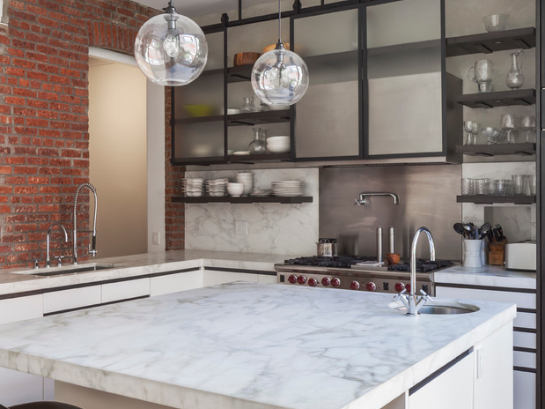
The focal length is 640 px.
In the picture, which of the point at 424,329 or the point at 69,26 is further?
the point at 69,26

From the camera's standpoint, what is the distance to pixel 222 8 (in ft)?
18.7

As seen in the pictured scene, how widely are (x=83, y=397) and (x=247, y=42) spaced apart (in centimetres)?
391

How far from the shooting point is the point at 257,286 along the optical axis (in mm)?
3357

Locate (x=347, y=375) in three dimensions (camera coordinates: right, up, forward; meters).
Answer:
(0.20, -0.45, 1.69)

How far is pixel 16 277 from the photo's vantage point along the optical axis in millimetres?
3832

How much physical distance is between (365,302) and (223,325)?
799mm

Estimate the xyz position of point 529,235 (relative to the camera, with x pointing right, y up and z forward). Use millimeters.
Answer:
(1768, -215, 4424)

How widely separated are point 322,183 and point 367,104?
0.90 metres

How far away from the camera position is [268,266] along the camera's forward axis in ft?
15.9

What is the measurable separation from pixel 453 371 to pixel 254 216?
358cm

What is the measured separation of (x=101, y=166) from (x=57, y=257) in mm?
3255

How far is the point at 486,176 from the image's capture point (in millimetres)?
4553

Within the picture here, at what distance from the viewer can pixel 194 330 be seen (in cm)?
224

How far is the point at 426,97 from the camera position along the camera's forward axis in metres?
4.40

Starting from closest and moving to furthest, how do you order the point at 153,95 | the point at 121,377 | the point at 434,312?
the point at 121,377 < the point at 434,312 < the point at 153,95

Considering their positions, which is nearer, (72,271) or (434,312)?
(434,312)

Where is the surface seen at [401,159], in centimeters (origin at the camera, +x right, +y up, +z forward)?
(91, 31, 452)

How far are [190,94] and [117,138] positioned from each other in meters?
2.31

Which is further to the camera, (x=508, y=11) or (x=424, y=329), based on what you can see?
(x=508, y=11)

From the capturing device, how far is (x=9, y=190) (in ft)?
14.1

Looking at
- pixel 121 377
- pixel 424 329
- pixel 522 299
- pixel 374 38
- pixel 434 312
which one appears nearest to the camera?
pixel 121 377

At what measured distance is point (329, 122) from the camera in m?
4.83
